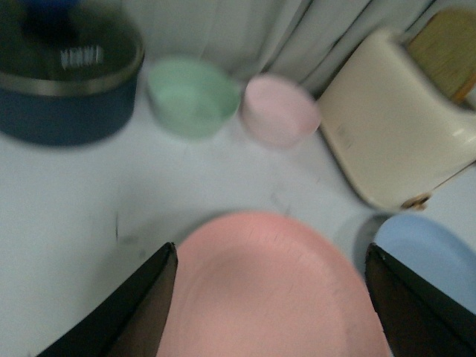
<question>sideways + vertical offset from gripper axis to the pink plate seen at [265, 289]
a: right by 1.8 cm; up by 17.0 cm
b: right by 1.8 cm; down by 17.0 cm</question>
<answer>b</answer>
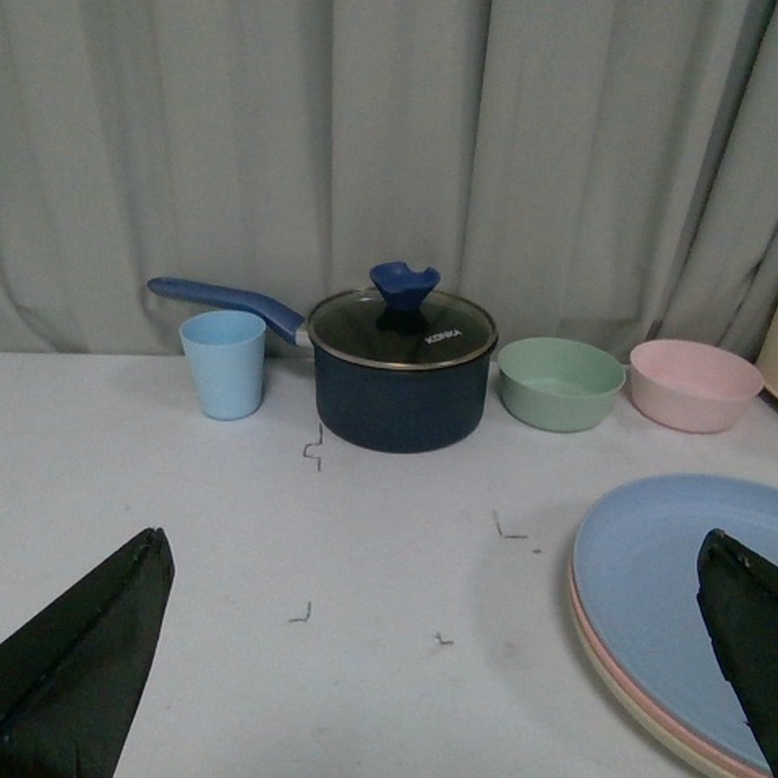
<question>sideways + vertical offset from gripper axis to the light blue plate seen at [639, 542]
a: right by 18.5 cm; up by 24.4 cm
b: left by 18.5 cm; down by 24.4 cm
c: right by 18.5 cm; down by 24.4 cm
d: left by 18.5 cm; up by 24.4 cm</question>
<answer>c</answer>
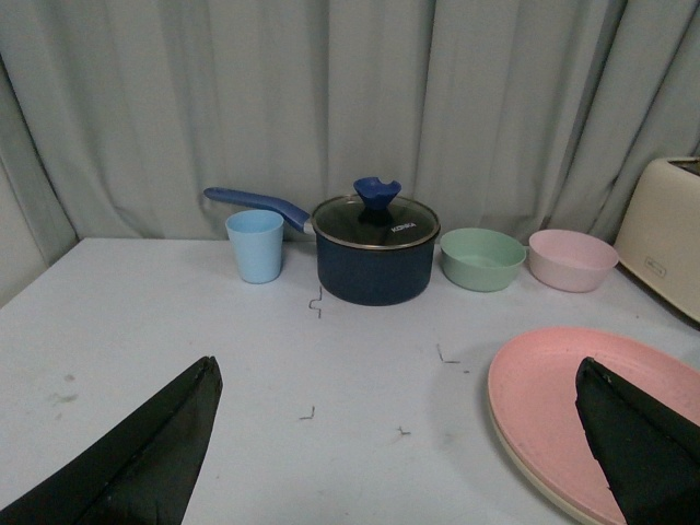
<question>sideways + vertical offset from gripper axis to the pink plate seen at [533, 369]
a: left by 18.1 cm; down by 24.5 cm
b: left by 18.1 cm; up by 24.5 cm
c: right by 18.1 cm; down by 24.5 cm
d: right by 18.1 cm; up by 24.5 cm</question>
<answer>c</answer>
